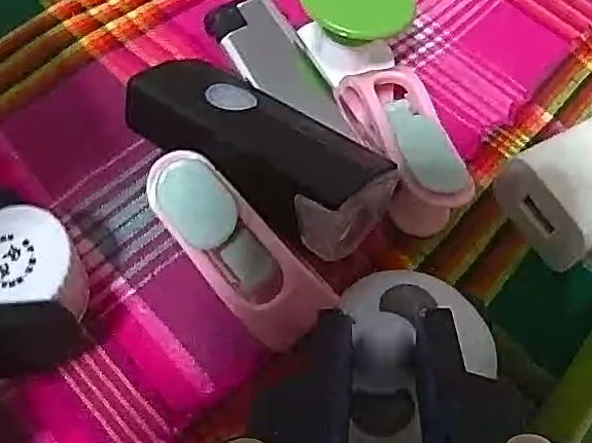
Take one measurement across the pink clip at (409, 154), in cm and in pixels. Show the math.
True span ≈ 4.6 cm
Opposite edges: (368, 71), (445, 225)
Apparent span = √((445 - 368)² + (225 - 71)²) = 172 px
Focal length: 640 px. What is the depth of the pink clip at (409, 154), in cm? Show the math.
Depth = focal length · true span / apparent span = 640 · 4.6 / 172 = 17.1 cm
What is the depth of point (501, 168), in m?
0.187
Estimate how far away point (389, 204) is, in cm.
16.3
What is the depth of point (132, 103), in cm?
15.0
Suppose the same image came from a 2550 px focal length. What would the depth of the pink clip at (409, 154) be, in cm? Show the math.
Depth = focal length · true span / apparent span = 2550 · 4.6 / 172 = 68.2 cm
